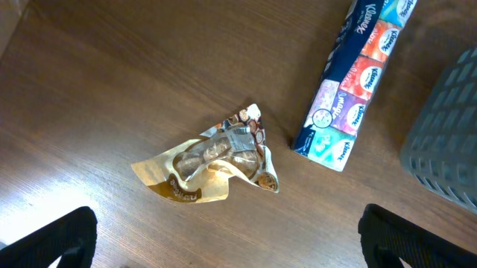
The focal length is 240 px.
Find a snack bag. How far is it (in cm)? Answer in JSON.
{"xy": [188, 173], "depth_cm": 35.8}
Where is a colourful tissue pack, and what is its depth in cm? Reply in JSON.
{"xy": [376, 17], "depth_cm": 32.5}
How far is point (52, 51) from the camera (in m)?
0.415
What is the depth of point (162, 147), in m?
0.404
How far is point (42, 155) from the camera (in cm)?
41.7
